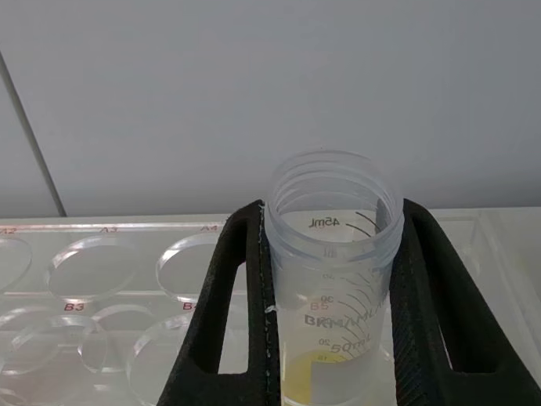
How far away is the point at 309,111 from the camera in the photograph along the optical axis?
280 mm

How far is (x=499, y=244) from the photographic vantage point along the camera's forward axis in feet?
0.879

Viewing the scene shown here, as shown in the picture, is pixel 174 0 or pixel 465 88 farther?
pixel 465 88

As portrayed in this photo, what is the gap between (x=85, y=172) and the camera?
306 mm

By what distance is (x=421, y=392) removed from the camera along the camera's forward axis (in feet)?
0.255

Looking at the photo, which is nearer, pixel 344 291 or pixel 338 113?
pixel 344 291

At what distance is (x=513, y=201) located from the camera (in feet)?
1.027

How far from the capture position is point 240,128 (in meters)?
0.287

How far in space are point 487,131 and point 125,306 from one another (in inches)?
8.48

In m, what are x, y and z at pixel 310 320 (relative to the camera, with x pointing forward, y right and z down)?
(0.115, 0.009, 0.027)

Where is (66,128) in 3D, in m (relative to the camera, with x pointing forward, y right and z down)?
(0.289, -0.113, -0.041)

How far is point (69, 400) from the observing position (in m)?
0.196

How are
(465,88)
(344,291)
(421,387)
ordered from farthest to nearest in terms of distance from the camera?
(465,88) → (344,291) → (421,387)

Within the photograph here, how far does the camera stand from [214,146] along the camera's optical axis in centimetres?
29.4

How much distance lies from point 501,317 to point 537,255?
0.170 feet

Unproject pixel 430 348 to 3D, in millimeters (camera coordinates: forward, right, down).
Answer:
(82, 26, 24)

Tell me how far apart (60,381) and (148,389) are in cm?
3.7

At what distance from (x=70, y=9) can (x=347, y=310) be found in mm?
212

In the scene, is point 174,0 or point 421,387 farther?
point 174,0

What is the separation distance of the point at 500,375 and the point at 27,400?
0.184 m

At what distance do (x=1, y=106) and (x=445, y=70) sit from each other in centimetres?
23.6

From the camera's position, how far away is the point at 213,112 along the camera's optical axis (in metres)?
0.282

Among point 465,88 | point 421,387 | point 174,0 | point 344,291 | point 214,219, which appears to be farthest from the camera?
point 214,219
